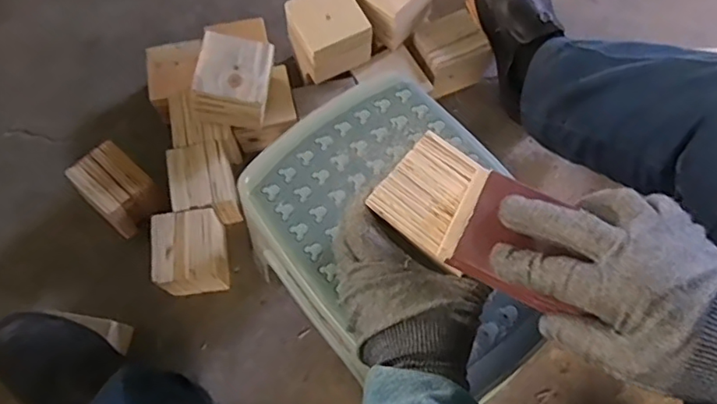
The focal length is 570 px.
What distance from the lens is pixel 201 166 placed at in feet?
2.610

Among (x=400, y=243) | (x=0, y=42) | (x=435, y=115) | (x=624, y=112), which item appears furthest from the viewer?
(x=0, y=42)

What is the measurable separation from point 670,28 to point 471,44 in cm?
40.8

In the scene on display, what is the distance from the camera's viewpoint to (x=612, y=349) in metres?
0.346

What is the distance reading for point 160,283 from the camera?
0.745 meters

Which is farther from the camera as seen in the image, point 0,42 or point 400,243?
point 0,42

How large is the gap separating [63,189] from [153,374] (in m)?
0.395

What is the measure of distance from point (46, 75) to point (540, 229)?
0.921m

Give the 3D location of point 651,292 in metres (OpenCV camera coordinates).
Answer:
(0.166, 0.051, 0.320)

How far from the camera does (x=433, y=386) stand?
37.0 centimetres

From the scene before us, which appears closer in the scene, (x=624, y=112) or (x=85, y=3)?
(x=624, y=112)

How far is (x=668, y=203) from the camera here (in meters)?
0.368

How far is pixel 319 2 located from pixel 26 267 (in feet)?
1.910

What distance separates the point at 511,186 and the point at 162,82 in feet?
2.062

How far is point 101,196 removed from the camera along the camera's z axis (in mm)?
791

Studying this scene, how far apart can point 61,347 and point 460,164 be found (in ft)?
1.743

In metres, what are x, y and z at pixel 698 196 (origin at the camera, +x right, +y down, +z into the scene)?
(0.289, -0.005, 0.481)

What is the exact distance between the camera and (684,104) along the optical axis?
548mm

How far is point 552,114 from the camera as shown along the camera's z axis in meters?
0.759

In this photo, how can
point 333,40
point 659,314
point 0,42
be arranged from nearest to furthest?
1. point 659,314
2. point 333,40
3. point 0,42

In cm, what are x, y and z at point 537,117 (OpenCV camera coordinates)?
(25.0, -11.8, 79.2)

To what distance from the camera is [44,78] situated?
3.186 feet

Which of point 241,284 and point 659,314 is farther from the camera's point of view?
point 241,284
